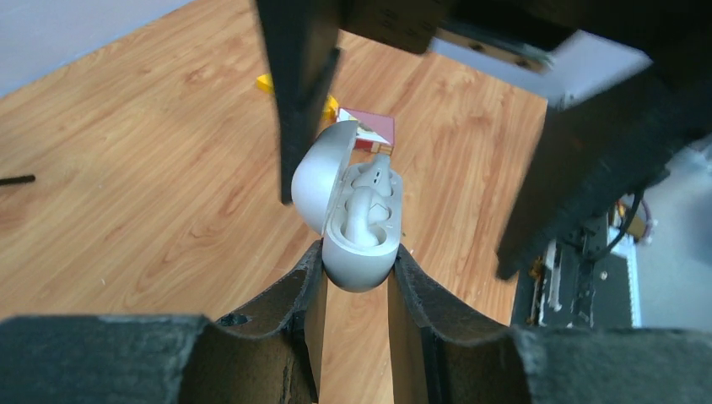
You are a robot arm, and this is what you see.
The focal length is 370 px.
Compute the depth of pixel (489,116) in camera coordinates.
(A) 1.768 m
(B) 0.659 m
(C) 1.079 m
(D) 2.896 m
(B) 0.659 m
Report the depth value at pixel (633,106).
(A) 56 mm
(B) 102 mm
(B) 102 mm
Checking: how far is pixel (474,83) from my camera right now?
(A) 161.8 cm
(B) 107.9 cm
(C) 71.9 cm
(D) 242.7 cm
(C) 71.9 cm
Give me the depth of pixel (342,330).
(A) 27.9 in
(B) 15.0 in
(B) 15.0 in
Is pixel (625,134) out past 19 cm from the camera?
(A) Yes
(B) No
(B) No
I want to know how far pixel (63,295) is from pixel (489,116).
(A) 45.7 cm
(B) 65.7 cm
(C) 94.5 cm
(B) 65.7 cm
